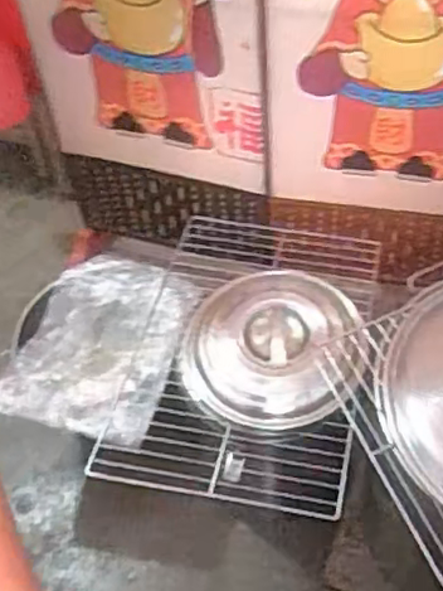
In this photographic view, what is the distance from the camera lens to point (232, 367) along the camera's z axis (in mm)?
1296

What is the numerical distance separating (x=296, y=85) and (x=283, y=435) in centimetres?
63.0

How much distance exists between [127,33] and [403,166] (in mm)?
613

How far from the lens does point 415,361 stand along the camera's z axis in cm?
124.4

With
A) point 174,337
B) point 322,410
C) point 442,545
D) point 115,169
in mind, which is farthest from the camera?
point 115,169

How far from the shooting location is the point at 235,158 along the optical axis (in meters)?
1.568

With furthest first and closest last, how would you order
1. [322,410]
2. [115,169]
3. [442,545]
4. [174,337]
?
[115,169] → [174,337] → [322,410] → [442,545]

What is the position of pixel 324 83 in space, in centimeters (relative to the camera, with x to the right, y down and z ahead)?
(19.2, -40.0, 134.0)

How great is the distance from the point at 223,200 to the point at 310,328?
0.494 metres

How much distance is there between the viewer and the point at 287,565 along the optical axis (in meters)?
1.482

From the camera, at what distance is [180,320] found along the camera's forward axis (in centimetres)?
147.3

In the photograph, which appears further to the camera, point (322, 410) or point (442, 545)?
point (322, 410)

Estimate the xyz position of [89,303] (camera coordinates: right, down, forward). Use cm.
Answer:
(-26.3, 0.9, 156.2)

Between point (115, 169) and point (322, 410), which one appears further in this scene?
point (115, 169)

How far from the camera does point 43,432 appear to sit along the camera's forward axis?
4.989 feet

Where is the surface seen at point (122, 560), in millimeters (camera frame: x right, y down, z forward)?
(-173, 475, 1488)

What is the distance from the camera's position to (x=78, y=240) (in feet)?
6.507

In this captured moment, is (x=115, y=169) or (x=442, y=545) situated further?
(x=115, y=169)

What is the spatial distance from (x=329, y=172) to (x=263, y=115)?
195 millimetres

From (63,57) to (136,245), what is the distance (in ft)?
1.925

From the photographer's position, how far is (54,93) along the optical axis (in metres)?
1.652

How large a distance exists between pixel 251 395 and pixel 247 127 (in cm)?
55.6

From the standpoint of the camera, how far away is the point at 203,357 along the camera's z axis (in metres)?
1.317
